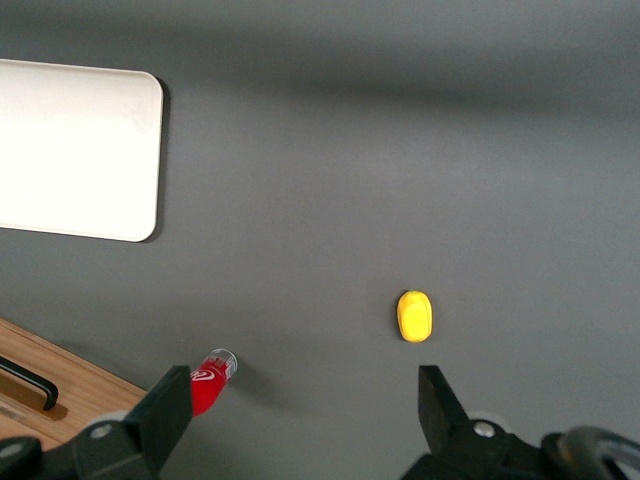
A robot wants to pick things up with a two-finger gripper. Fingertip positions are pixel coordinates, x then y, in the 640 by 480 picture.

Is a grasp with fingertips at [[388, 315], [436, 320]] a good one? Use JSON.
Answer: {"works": true}

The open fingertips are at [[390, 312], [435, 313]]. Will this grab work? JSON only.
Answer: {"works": true}

